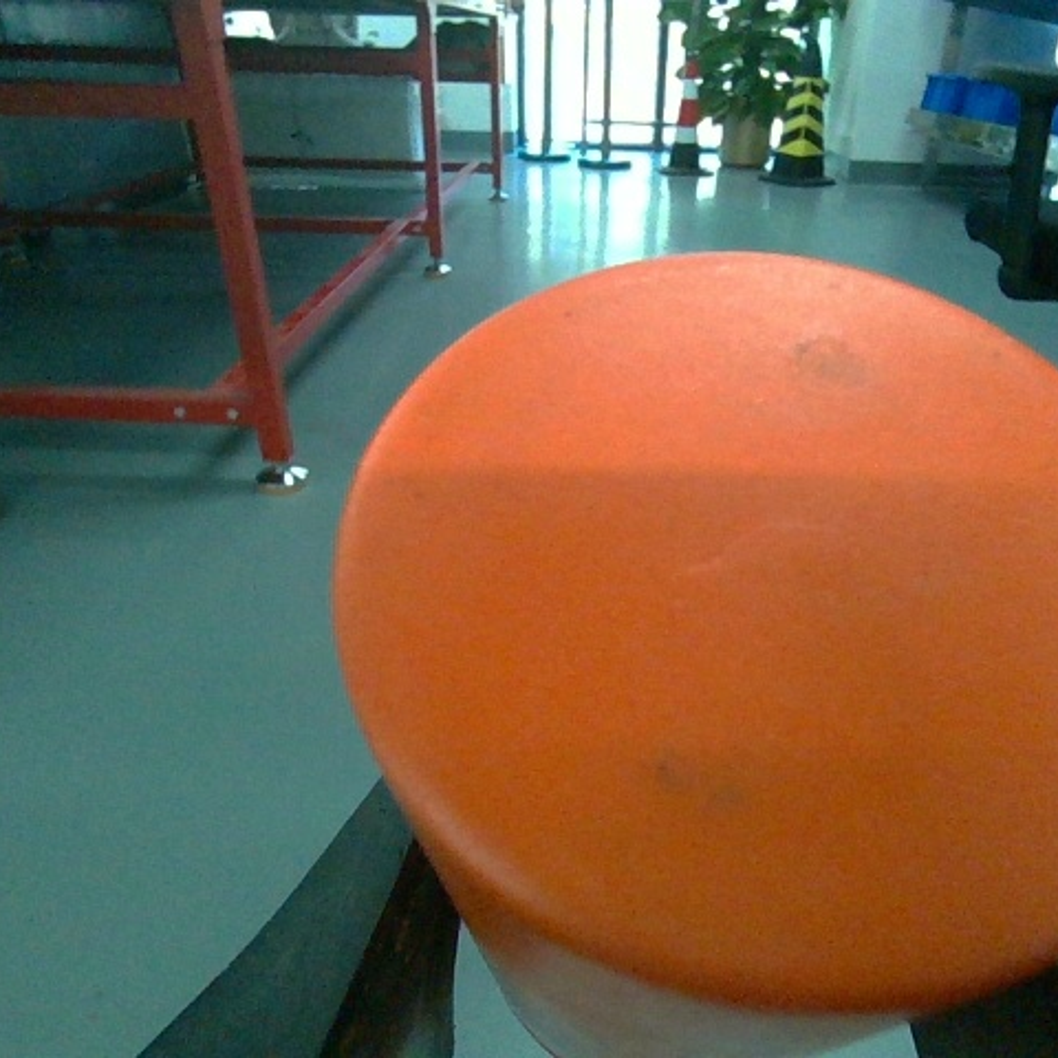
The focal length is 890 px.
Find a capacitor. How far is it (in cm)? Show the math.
Location: (774, 618)
Edges: (595, 272), (960, 1001)
Size in pixels = √((960 − 595)² + (1001 − 272)²) = 815 px
Actual size ≈ 6.1 cm
Distance from the camera = focal length × actual size ÷ size in pixels = 890 × 6.1 ÷ 815 = 6.7 cm
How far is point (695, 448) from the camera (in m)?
0.072
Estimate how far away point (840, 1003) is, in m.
0.056
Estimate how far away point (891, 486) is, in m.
0.070
